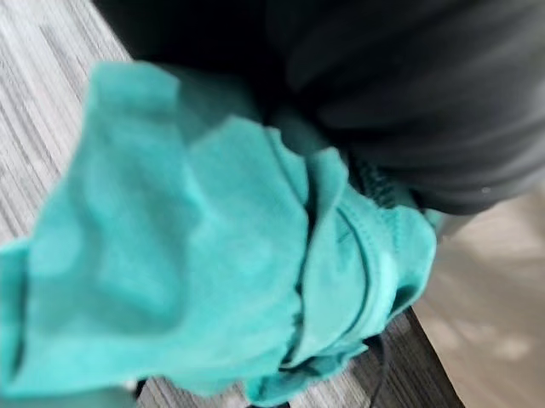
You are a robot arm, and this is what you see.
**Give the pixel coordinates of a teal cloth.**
x=186, y=256

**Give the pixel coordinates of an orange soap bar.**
No orange soap bar visible

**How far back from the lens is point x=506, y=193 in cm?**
About 8 cm

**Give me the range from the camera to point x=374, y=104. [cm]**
About 6 cm

